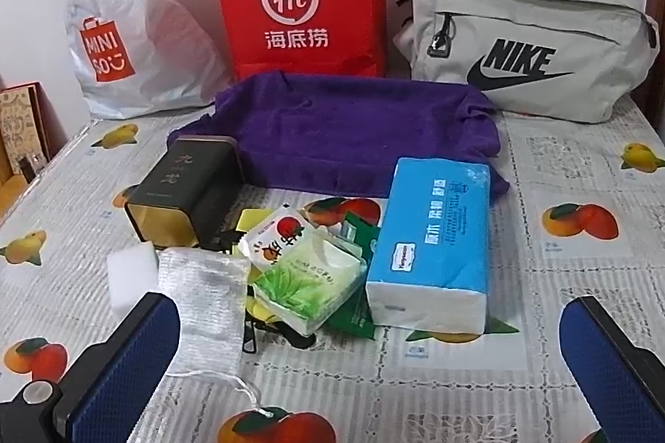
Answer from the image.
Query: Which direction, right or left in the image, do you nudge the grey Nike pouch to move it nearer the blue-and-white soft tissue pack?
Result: Left.
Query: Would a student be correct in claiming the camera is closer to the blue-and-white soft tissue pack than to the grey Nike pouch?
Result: Yes.
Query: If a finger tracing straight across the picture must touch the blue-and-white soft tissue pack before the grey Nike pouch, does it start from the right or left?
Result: Left.
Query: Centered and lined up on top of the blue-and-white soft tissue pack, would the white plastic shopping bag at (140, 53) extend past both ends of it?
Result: Yes.
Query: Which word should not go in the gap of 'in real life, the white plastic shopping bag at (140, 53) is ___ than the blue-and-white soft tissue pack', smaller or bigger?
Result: Smaller.
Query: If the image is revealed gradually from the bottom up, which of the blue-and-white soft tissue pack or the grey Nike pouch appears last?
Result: The grey Nike pouch.
